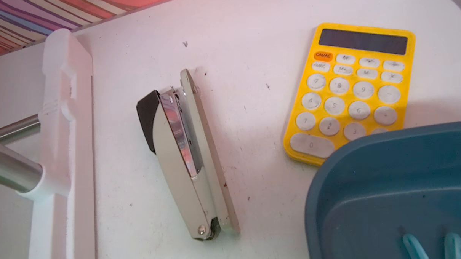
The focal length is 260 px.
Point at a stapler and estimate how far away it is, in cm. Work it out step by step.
Position in the image: (171, 114)
Endpoints: (164, 89), (210, 239)
Size in pixels = sqrt((210 - 164)**2 + (239 - 89)**2) = 157 px
Physical size ~ 14.1 cm
Depth = focal length * physical size / size in pixels = 260 * 14.1 / 157 = 23.4 cm
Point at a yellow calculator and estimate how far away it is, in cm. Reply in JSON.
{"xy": [349, 105], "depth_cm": 22.0}
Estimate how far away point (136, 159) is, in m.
0.257
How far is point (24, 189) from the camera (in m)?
0.193
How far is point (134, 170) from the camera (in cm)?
25.2
